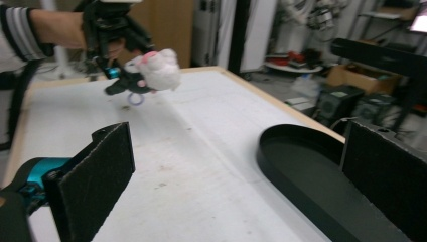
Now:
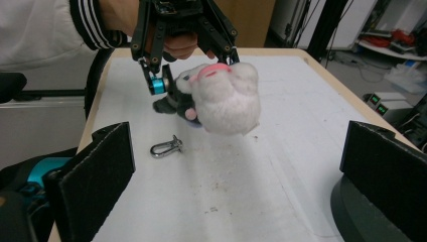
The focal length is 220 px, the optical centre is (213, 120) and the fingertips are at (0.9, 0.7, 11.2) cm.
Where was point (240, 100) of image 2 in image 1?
[170, 67]
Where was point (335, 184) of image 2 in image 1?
[257, 148]
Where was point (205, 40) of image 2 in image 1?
[132, 43]
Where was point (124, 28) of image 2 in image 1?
[58, 41]
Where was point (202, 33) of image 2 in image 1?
[129, 38]
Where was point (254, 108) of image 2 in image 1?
[178, 70]
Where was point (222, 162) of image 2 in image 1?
[163, 151]
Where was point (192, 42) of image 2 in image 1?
[119, 46]
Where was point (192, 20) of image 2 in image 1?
[122, 31]
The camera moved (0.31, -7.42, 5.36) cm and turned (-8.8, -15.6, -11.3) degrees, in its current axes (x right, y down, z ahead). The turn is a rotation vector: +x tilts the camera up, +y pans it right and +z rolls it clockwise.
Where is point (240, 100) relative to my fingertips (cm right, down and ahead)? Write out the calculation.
Same point in image 1: (170, 67)
Lens distortion: small
With the camera's turn undone = (170, 67) rotated by (8.8, 15.6, 11.3) degrees = (245, 28)
Disparity in y = 28 - 100 = -72 px
Pixels from centre = 28 - 120 = -92 px
Depth = (focal length × move down - pixels from centre × move ahead) / disparity = (220 × (-7.42) - (-92) × 5.36) / (-72) = (-1632.4 - (-493.12)) / (-72) = -1139.28 / (-72) = 15.8 cm
Right of the camera = (x - centre x) × depth / focal length = (240 - 213) × 15.8 / 220 = 1.9 cm
Down from the camera = (y - centre y) × depth / focal length = (100 - 120) × 15.8 / 220 = -1.4 cm
From the fingertips = (right, down, depth) - fingertips = (1.9, -1.4, 15.8) - (0.9, 0.7, 11.2) = (1.0, -2.1, 4.6) cm
Would closing now pinch that exact spot? no
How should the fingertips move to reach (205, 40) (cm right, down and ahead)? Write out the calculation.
Same point in image 1: (132, 43)
Lens distortion: small
With the camera's turn undone = (132, 43) rotated by (8.8, 15.6, 11.3) degrees = (212, -1)
Disparity in y = -1 - 40 = -41 px
Pixels from centre = -1 - 120 = -121 px
Depth = (focal length × move down - pixels from centre × move ahead) / disparity = (220 × (-7.42) - (-121) × 5.36) / (-41) = (-1632.4 - (-648.56)) / (-41) = -983.84 / (-41) = 24.0 cm
Right of the camera = (x - centre x) × depth / focal length = (205 - 213) × 24.0 / 220 = -0.9 cm
Down from the camera = (y - centre y) × depth / focal length = (40 - 120) × 24.0 / 220 = -8.7 cm
From the fingertips = (right, down, depth) - fingertips = (-0.9, -8.7, 24.0) - (0.9, 0.7, 11.2) = (-1.8, -9.4, 12.8) cm
Would closing now pinch that exact spot? no
